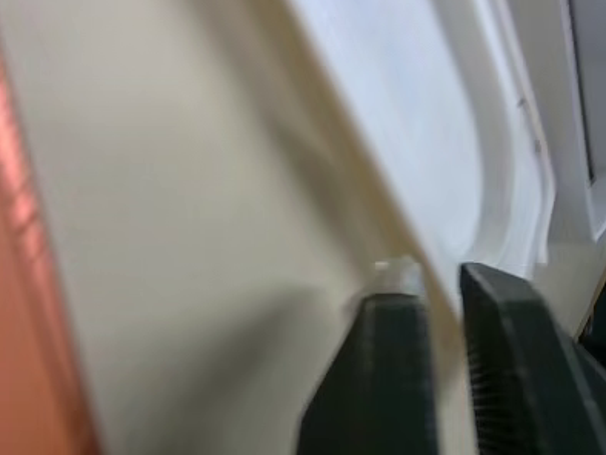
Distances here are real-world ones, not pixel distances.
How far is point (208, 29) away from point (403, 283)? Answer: About 46 millimeters.
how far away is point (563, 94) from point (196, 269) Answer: 139 millimeters
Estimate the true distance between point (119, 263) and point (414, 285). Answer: Estimated: 40 millimeters.
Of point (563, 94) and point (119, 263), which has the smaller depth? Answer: Point (119, 263) is nearer the lens.
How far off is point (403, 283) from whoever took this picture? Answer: Maybe 86 millimeters.
